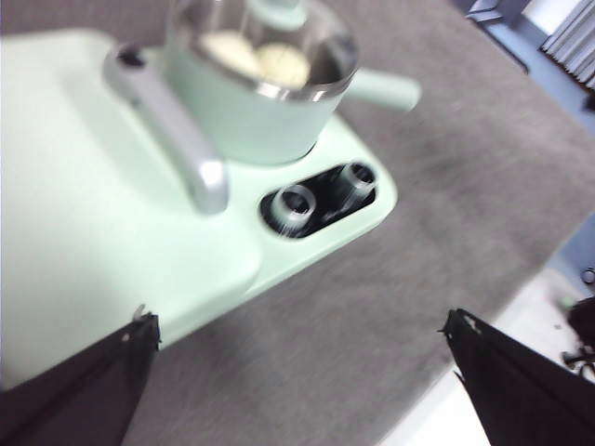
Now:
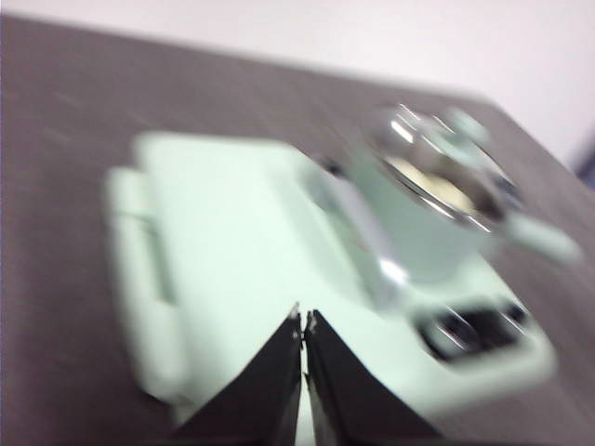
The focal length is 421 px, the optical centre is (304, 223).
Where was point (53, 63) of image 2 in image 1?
out of view
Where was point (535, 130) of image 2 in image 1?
out of view
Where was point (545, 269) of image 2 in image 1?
[409, 115]
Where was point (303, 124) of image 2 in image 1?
out of view
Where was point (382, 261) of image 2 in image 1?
[200, 164]
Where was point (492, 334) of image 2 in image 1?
[342, 200]
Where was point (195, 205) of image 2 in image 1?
out of view
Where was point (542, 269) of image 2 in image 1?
[406, 115]
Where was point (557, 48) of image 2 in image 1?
out of view
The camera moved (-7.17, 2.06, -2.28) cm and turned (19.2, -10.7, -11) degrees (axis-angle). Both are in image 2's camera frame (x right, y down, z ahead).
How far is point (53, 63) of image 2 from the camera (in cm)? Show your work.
Same point in image 1: out of view, so can't triangulate
Depth by eye ≈ 53.0 cm
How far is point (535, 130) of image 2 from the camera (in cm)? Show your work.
Same point in image 1: out of view, so can't triangulate
Depth by eye ≈ 128.0 cm
